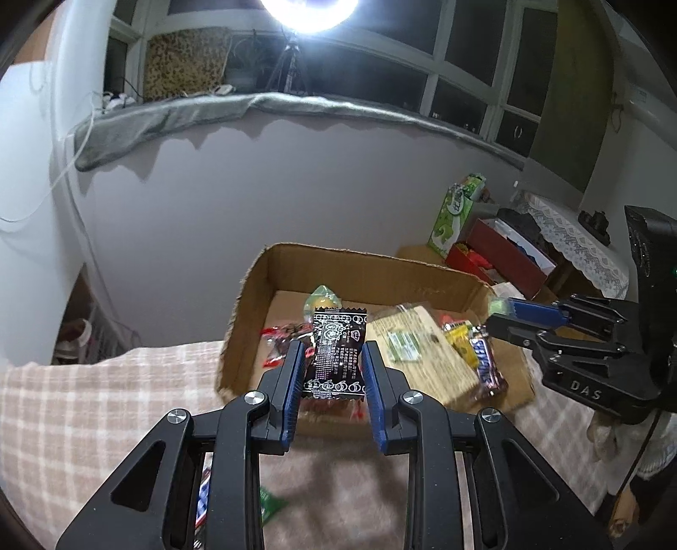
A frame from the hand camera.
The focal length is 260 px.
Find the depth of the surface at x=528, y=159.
0.772 meters or so.
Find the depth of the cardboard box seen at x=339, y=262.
0.274 meters or so.
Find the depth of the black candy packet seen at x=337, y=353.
0.118 meters or so.
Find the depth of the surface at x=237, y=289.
0.707 meters or so.
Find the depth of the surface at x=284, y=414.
0.075 meters or so.
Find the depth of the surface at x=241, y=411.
0.071 meters or so.
